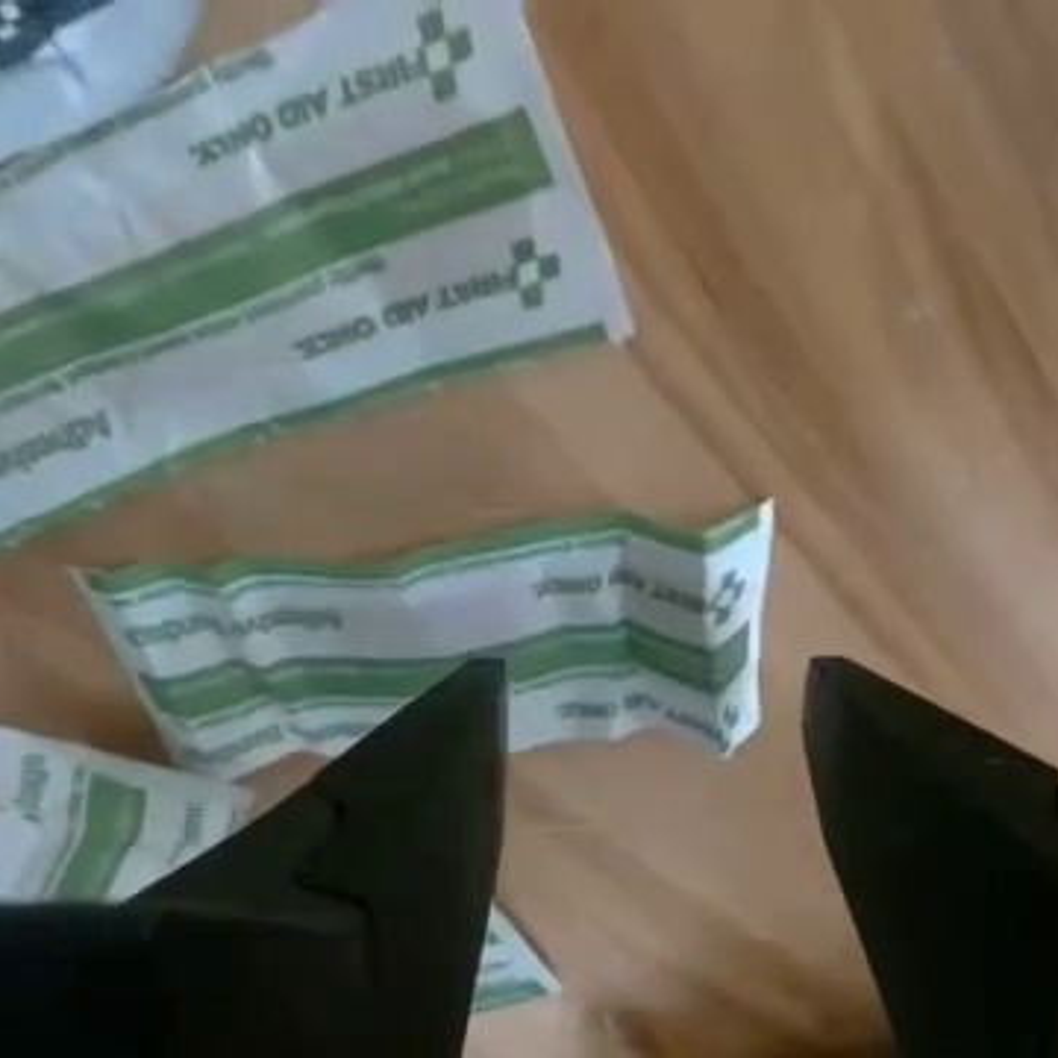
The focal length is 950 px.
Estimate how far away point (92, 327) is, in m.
0.096
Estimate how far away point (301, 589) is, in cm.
11.8
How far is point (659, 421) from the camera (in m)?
0.104
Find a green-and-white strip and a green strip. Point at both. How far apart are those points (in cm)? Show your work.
Green-and-white strip: pixel (298, 248), depth ≈ 9.2 cm
Green strip: pixel (474, 171), depth ≈ 8.8 cm
Difference across the image ≈ 1.9 cm
Depth difference = 9.2 − 8.8 = 0.4 cm
Straight-line distance = √(difference across the image² + depth difference²) = √(1.9² + 0.4²) = 1.9 cm
